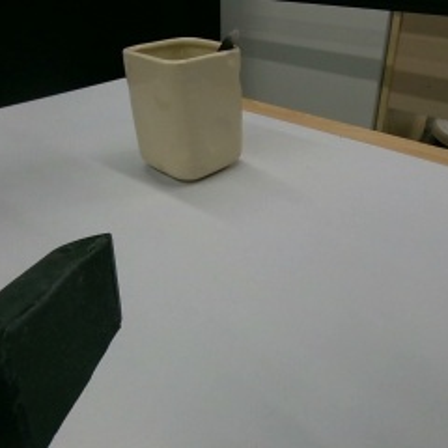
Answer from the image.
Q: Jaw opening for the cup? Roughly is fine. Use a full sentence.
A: The real-world width of the cup is close to 10 cm.
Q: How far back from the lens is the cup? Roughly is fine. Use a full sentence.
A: In this image, the depth of the cup is roughly 31 cm.
